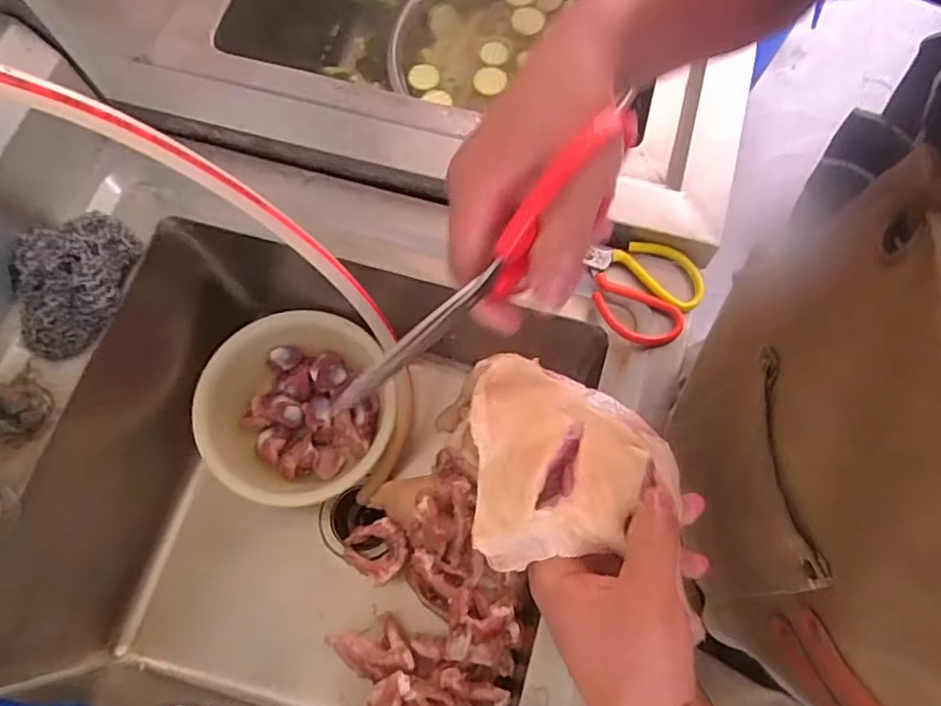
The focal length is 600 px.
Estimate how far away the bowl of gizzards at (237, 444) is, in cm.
80.2
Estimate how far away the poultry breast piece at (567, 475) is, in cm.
29.1
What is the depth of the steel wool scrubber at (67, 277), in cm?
59.3
